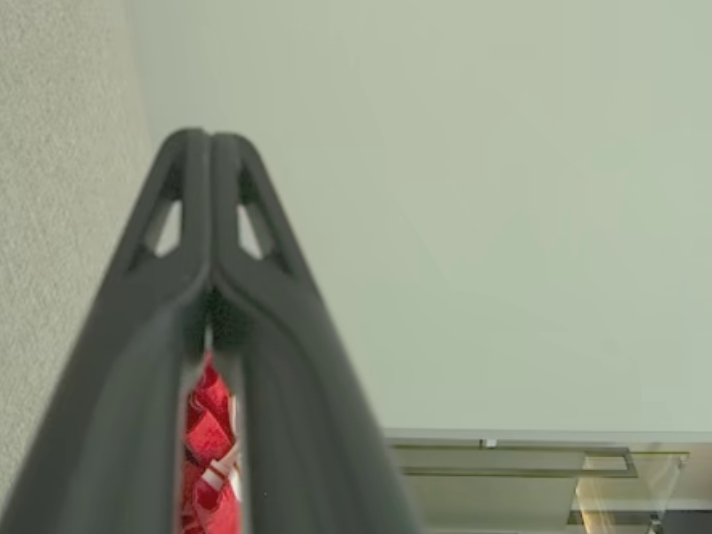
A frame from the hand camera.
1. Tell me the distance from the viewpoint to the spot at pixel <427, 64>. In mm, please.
880 mm
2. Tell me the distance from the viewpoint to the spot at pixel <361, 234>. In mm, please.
1041 mm
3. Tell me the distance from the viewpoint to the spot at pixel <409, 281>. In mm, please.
1104 mm
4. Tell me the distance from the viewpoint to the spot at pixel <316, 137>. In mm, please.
930 mm
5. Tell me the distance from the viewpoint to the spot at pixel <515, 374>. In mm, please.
1249 mm
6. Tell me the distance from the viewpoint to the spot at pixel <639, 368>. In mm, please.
1256 mm
